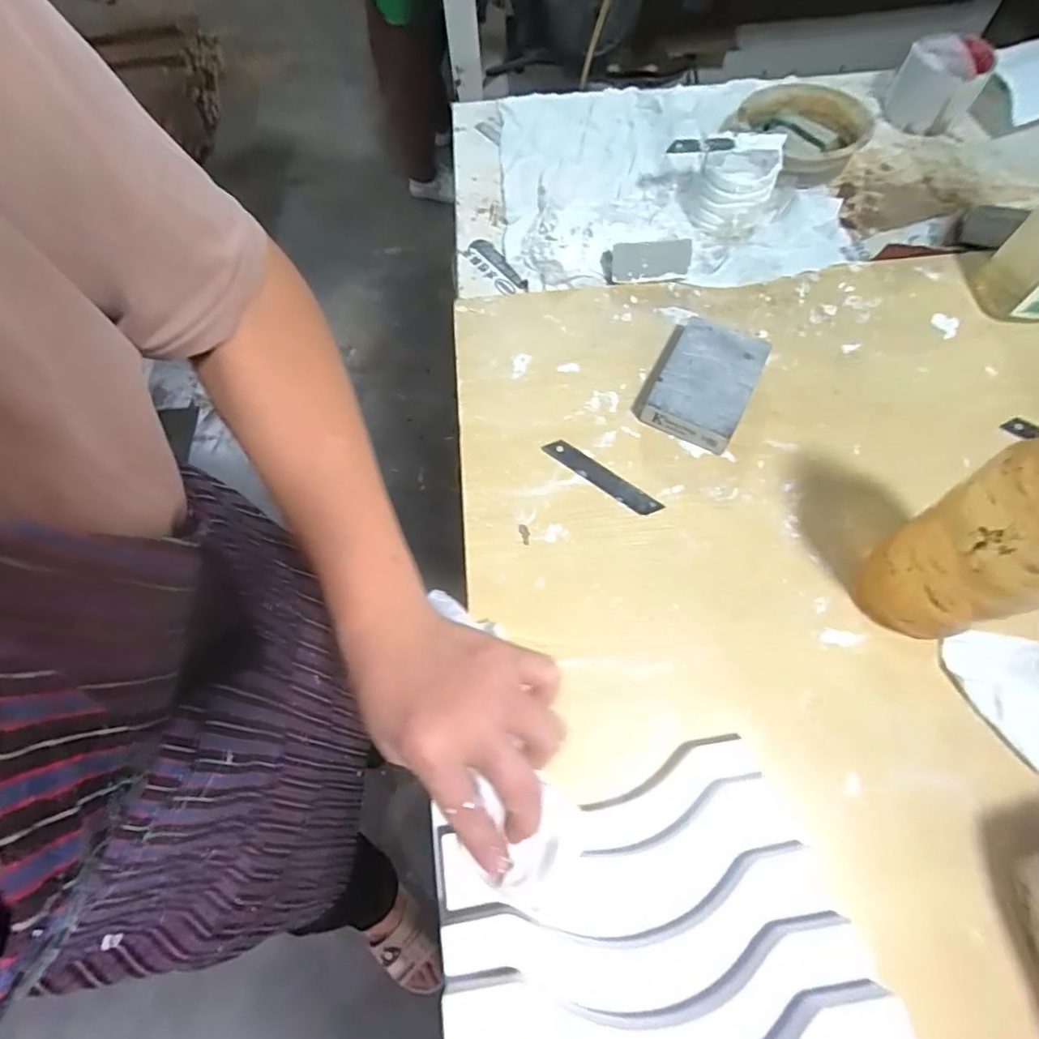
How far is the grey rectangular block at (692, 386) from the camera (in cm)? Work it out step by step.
Edges: (727, 328), (675, 438)
Actual size: about 9.7 cm
Apparent size = sqrt((727 - 675)^2 + (438 - 328)^2) = 122 px
Focal length: about 540 px
Distance from the camera = focal length * actual size / apparent size = 540 * 9.7 / 122 = 42.9 cm
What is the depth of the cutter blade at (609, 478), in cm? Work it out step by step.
Edges: (549, 443), (655, 512)
Actual size: about 9.7 cm
Apparent size = sqrt((655 - 549)^2 + (512 - 443)^2) = 126 px
Distance from the camera = focal length * actual size / apparent size = 540 * 9.7 / 126 = 41.6 cm
